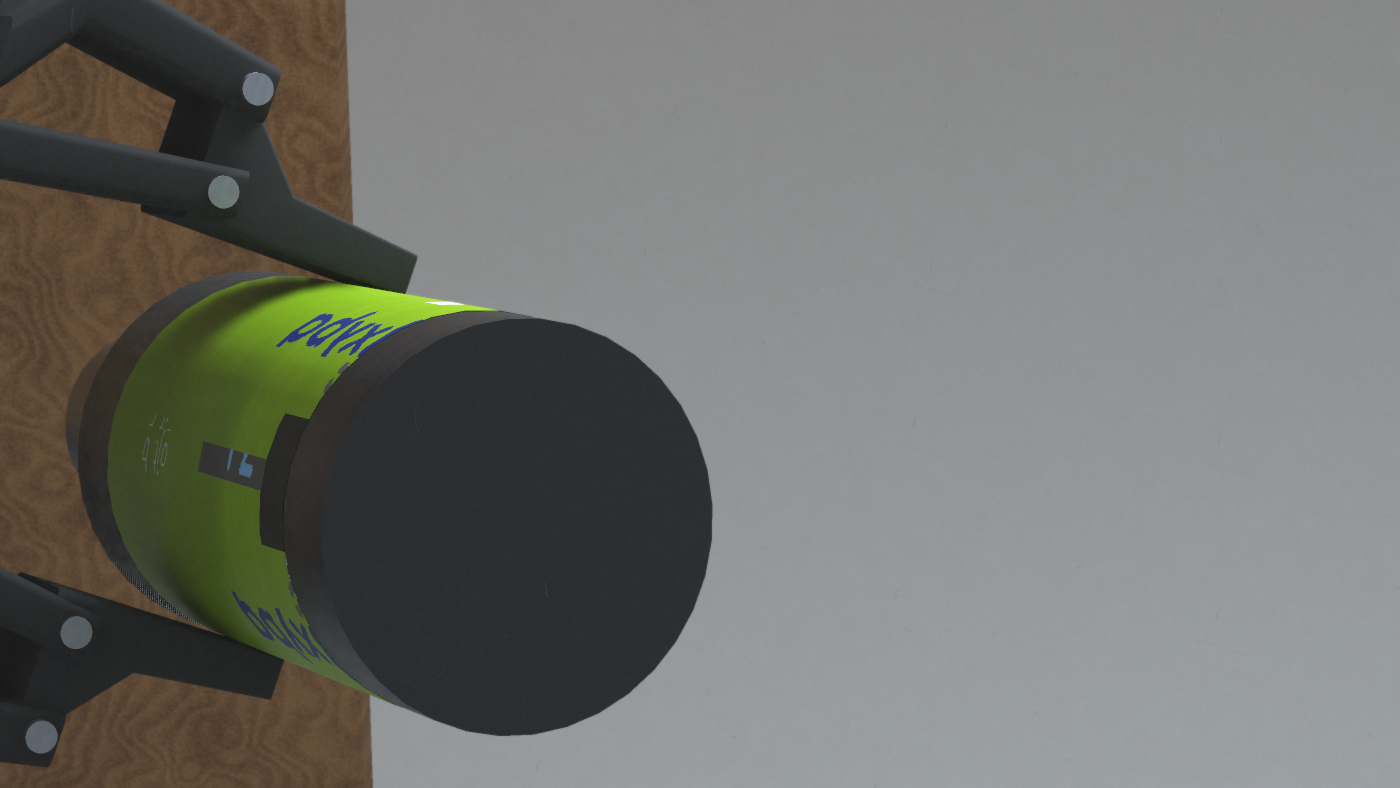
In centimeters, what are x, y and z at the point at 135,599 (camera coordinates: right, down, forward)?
(-22.5, 8.2, 184.6)

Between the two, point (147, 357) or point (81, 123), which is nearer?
point (147, 357)

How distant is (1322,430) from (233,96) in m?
1.855

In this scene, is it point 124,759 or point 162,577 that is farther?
point 124,759

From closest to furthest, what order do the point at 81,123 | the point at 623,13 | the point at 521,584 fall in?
1. the point at 521,584
2. the point at 81,123
3. the point at 623,13

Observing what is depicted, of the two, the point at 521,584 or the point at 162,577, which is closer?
the point at 521,584

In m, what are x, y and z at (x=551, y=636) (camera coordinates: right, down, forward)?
(-0.019, 0.031, 0.595)

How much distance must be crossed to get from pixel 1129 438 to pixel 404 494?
187.7cm

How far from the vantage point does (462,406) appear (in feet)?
1.926

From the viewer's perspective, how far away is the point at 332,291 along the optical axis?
644 mm

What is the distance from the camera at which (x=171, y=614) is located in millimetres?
1849

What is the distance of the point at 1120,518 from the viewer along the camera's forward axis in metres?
2.380

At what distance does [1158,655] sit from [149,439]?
1664 millimetres

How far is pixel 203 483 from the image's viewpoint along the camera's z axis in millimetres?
625

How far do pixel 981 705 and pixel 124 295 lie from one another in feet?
2.043

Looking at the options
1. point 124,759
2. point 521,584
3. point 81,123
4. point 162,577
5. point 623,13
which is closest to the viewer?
point 521,584

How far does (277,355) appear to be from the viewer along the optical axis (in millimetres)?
620

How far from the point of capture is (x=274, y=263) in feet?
5.757

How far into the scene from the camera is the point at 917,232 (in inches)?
103.12

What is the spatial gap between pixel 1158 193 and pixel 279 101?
103.1 cm

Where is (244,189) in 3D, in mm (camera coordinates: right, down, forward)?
(-63, -28, 640)

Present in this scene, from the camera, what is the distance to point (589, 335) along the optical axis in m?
0.593

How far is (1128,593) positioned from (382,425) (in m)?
1.763
